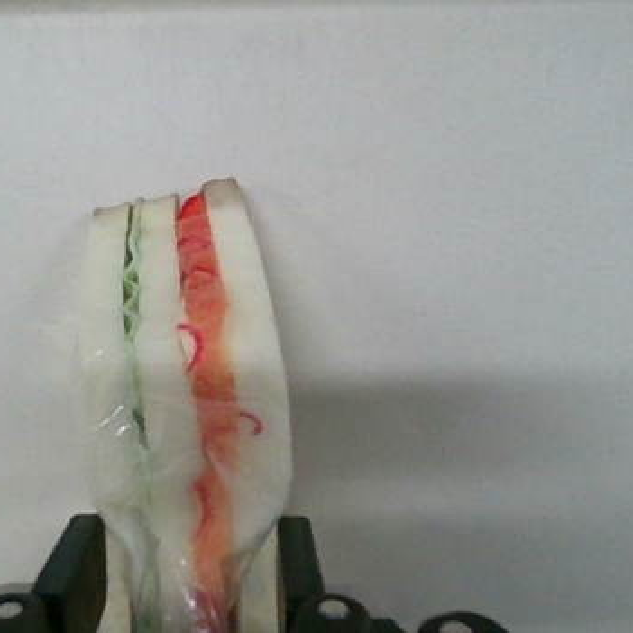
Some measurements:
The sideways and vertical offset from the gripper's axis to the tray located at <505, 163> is 9.6 cm right and 9.3 cm up.
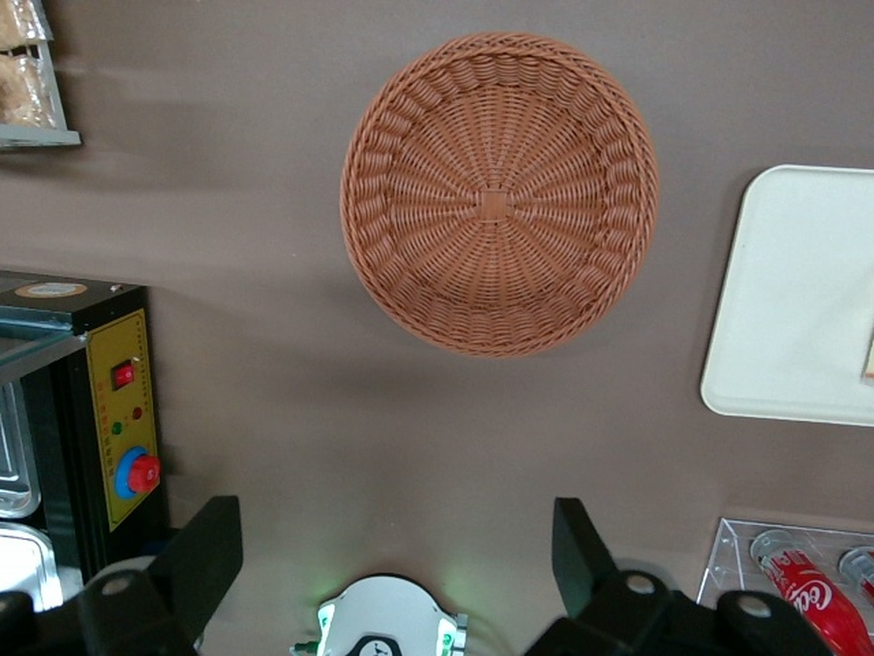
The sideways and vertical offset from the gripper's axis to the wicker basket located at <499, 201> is 7.2 cm right and 12.2 cm up.
